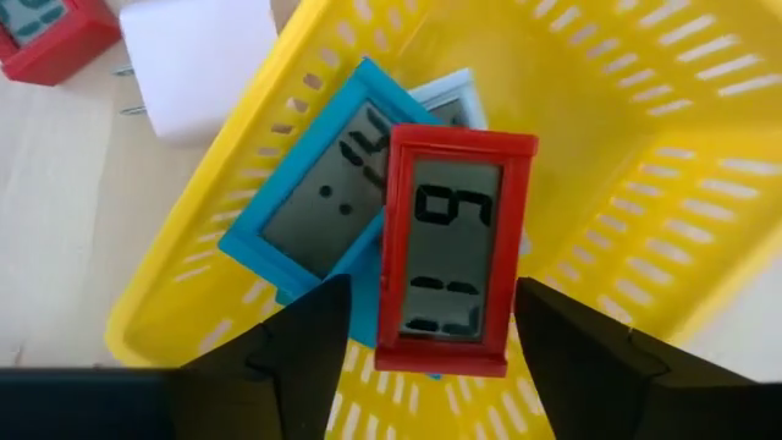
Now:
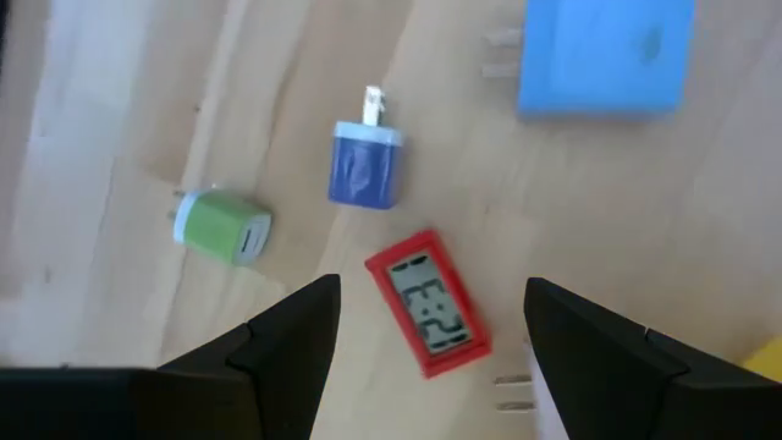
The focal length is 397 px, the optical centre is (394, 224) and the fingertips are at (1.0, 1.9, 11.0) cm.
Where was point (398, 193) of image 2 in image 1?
out of view
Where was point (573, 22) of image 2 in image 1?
out of view
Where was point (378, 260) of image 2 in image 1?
out of view
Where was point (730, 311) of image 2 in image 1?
out of view
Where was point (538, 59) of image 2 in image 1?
out of view
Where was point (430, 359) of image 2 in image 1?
[17, 53]
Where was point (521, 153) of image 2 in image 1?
out of view
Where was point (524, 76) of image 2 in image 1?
out of view
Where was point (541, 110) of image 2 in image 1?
out of view
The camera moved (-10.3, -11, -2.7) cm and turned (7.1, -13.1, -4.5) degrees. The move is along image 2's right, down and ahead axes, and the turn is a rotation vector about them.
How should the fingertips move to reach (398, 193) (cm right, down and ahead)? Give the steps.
Match in image 1: out of view, so can't triangulate
Depth by eye ~ 19.3 cm
Right of the camera = (x - centre x) * depth / focal length = (398 - 394) * 19.3 / 397 = 0.2 cm
Down from the camera = (y - centre y) * depth / focal length = (193 - 224) * 19.3 / 397 = -1.5 cm
From the fingertips = (right, down, depth) - fingertips = (0.2, -1.5, 19.3) - (1.0, 1.9, 11.0) = (-0.8, -3.4, 8.3) cm
Would closing now pinch that exact spot? no
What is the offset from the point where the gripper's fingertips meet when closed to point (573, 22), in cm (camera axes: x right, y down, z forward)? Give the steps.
Match in image 1: out of view, so can't triangulate
Depth by eye ~ 14.5 cm
Right of the camera = (x - centre x) * depth / focal length = (573 - 394) * 14.5 / 397 = 6.5 cm
Down from the camera = (y - centre y) * depth / focal length = (22 - 224) * 14.5 / 397 = -7.4 cm
From the fingertips = (right, down, depth) - fingertips = (6.5, -7.4, 14.5) - (1.0, 1.9, 11.0) = (5.5, -9.3, 3.5) cm
Would closing now pinch that exact spot? no
